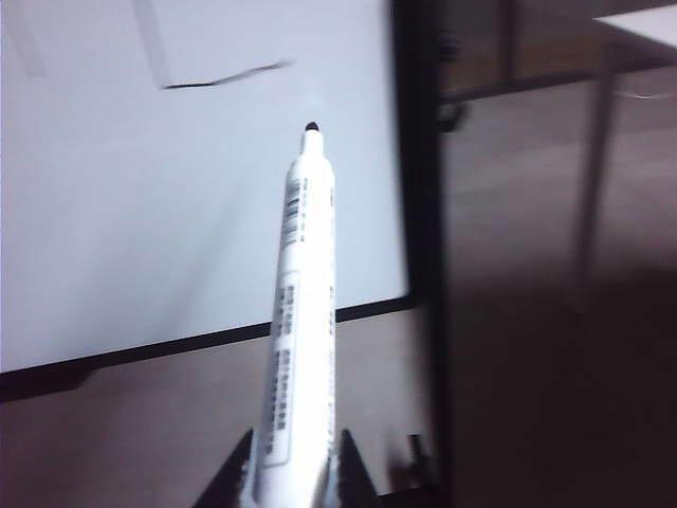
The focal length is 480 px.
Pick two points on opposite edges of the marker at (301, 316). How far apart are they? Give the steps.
Physical span ≈ 1.4 cm
Endpoints: (273, 313), (333, 320)
Span in pixels = √((333 - 273)² + (320 - 313)²) = 60 px
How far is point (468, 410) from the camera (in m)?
1.211
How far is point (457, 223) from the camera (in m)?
1.982
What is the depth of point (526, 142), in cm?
257.0
